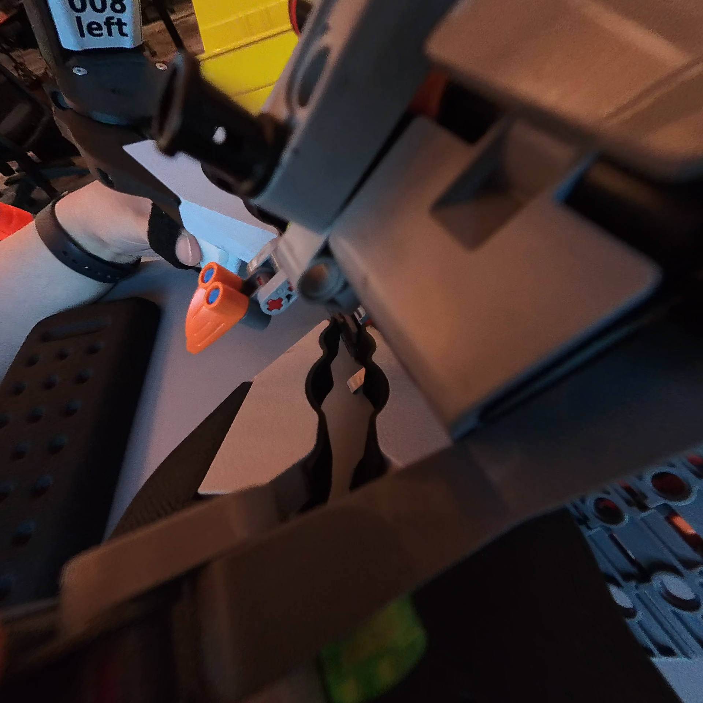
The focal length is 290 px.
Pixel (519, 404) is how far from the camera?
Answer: 3.9 cm
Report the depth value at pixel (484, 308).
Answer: 4.0 cm
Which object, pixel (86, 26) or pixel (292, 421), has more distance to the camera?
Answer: pixel (86, 26)
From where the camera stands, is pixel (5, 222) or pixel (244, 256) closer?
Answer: pixel (244, 256)
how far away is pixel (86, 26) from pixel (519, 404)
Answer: 24.3 cm
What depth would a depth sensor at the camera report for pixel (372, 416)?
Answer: 8.4 cm
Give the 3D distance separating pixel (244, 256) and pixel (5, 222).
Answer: 109.6 cm
